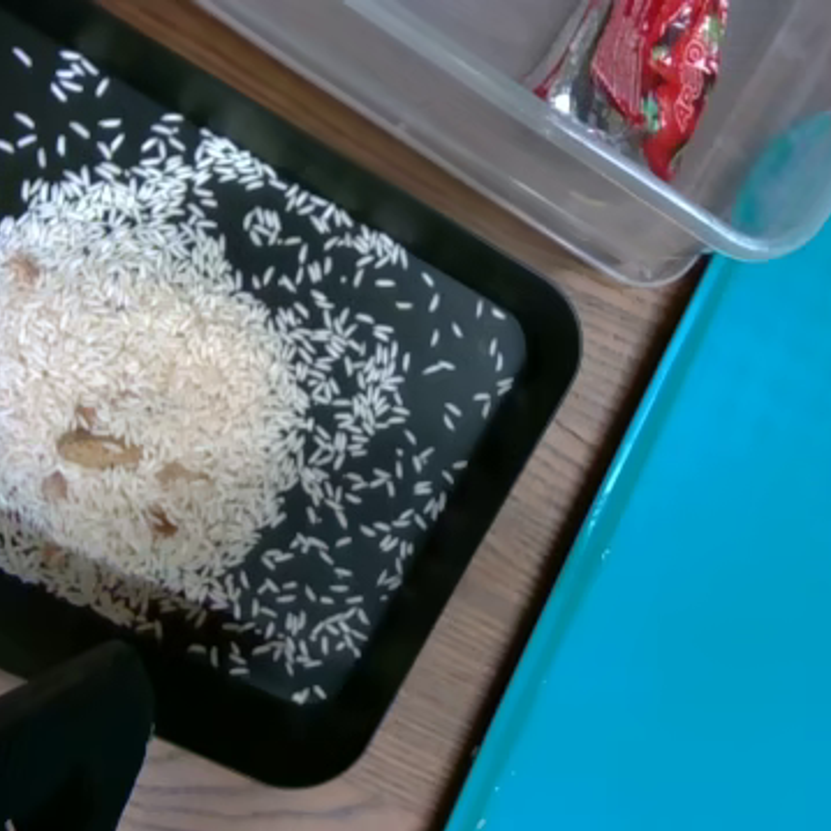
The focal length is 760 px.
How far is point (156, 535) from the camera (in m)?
0.261
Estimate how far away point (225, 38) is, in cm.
25.5
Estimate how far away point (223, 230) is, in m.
0.259
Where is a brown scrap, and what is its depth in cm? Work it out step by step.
Location: (89, 450)
Edge pixels: (59, 441), (137, 462)
Size in the image = √((137 − 59)² + (462 − 441)²) = 81 px
Actual size ≈ 2.6 cm
Distance from the camera = focal length × actual size ÷ size in the image = 760 × 2.6 ÷ 81 = 24.4 cm
